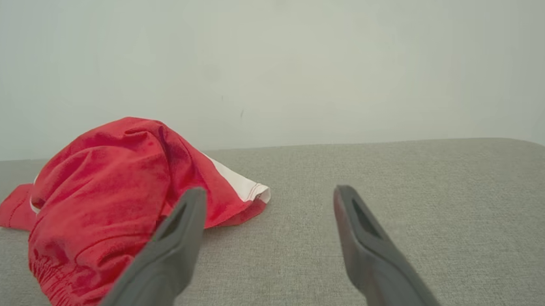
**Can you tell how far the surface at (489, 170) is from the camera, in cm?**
37.0

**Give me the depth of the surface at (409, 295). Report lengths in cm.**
6.6

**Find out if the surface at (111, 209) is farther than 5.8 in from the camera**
Yes

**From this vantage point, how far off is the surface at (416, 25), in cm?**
56.9

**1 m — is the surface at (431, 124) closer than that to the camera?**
Yes

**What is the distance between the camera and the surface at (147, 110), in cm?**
67.5

